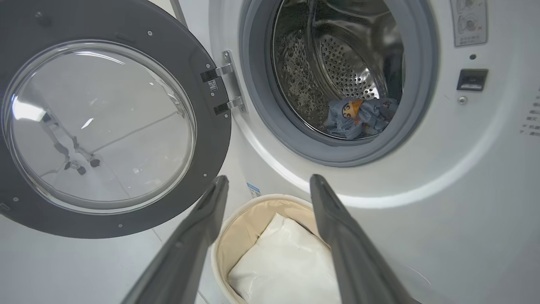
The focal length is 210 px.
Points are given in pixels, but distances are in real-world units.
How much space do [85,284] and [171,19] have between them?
2.986 feet

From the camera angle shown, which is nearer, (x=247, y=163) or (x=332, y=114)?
(x=332, y=114)

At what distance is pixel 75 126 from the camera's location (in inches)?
13.30

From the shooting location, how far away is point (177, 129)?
436 millimetres

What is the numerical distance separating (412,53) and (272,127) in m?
0.300

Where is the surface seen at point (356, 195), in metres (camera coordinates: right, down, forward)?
(0.172, 0.087, 0.404)

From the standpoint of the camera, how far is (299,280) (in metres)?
0.445

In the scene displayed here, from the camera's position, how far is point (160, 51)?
0.375 metres

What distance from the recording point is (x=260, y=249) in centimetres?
52.9

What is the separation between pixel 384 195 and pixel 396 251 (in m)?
0.119

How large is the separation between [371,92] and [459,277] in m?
0.498

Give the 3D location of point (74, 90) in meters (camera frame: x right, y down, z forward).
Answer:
(-0.315, -0.099, 0.324)

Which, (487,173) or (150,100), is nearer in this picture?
(487,173)

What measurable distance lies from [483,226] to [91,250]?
116.6 cm

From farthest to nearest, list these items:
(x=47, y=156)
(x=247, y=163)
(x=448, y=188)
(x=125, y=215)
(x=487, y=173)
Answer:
(x=247, y=163)
(x=125, y=215)
(x=47, y=156)
(x=448, y=188)
(x=487, y=173)

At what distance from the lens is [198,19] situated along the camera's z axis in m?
0.424

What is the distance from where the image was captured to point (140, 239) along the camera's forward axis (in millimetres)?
799

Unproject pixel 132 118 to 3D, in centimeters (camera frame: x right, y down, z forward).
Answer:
(-25.4, -6.2, 38.3)

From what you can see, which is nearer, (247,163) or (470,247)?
(470,247)

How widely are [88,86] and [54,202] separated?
8.37 inches

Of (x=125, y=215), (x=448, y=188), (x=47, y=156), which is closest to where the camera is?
(x=448, y=188)

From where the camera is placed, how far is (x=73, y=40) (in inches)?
12.17

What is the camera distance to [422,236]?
0.322m
